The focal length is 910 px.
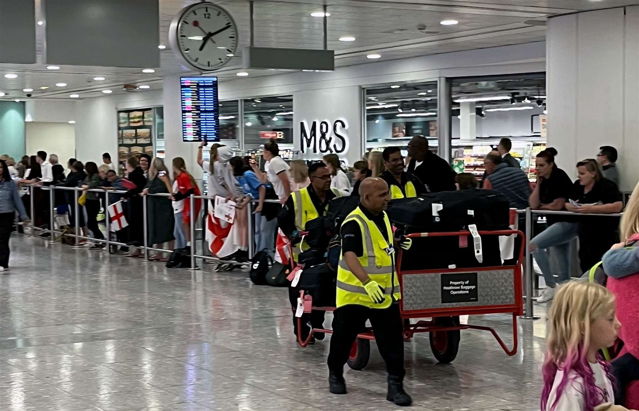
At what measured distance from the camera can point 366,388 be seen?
6.49 meters

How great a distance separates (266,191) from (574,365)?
32.4 ft

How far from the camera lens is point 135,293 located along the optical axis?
11.4m

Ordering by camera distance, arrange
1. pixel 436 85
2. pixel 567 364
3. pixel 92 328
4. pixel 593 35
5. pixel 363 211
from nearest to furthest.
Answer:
1. pixel 567 364
2. pixel 363 211
3. pixel 92 328
4. pixel 593 35
5. pixel 436 85

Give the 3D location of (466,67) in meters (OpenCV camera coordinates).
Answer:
(2.70, -2.54, 16.69)

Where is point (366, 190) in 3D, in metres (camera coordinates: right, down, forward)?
(0.31, -0.10, 5.99)

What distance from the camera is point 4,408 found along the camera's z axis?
19.7ft

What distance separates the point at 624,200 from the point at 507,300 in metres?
4.99

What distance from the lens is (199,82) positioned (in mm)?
19109

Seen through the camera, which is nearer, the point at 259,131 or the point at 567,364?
the point at 567,364

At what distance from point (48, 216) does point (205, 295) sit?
9.91 metres

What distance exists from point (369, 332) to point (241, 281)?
18.8 feet

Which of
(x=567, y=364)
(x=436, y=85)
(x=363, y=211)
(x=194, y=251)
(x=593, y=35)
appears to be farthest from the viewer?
(x=436, y=85)

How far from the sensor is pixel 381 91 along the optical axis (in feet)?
62.5

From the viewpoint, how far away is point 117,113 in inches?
1161

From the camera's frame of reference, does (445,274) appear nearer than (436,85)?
Yes

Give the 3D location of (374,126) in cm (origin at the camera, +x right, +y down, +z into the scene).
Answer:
(118, -168, 1936)

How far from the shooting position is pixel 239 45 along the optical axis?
15.5 m

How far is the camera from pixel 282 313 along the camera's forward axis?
973cm

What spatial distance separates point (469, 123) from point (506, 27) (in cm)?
454

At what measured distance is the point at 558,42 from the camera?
11.8 m

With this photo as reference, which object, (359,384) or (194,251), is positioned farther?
(194,251)

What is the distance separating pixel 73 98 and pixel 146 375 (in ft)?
84.9
